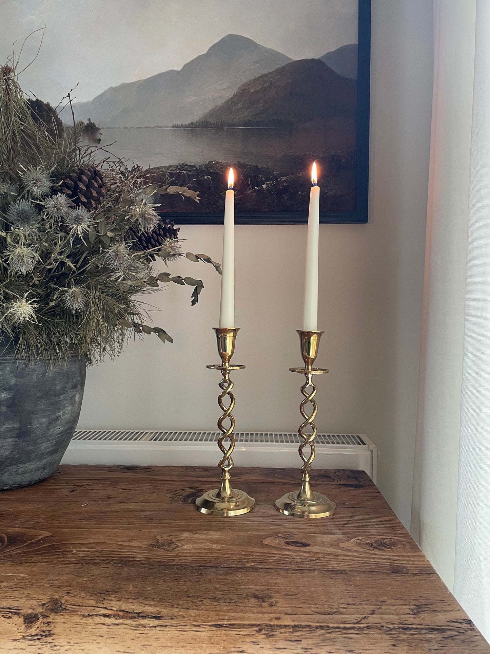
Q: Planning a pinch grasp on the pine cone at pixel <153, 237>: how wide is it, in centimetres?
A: 4.0 centimetres
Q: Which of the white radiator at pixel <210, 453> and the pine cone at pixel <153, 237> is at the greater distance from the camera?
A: The white radiator
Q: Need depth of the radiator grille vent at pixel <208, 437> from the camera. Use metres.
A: 1.012 metres
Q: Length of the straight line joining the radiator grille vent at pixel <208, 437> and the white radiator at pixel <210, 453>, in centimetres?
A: 4.9 centimetres
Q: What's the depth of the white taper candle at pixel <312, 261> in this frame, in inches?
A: 29.7 inches
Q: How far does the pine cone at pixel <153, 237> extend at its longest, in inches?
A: 2.8 inches
